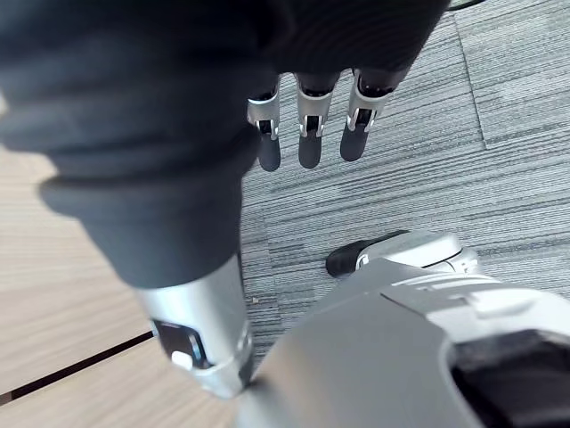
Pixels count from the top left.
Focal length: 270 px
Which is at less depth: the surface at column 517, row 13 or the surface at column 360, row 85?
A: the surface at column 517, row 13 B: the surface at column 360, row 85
B

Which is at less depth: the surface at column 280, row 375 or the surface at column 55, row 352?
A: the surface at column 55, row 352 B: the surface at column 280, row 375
B

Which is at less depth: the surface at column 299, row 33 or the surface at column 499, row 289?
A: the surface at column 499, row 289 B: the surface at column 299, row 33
B

